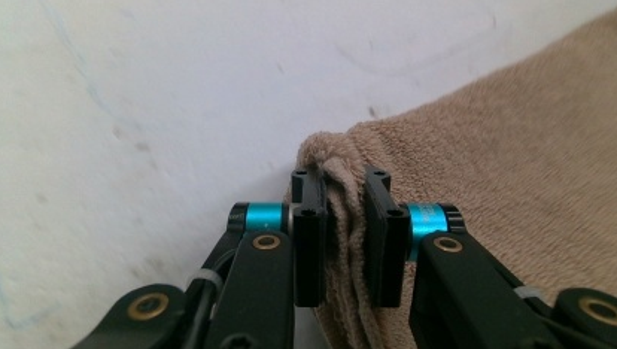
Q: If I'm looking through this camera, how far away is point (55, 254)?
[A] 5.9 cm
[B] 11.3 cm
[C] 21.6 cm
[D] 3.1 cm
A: B
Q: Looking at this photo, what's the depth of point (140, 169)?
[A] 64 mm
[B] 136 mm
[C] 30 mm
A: B
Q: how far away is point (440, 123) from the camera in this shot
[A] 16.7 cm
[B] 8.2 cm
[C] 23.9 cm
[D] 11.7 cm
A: A
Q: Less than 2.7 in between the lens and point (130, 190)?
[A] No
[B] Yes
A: A
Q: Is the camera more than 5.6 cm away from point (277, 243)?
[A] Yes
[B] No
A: A
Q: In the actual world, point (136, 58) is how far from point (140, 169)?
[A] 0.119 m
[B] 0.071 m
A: B
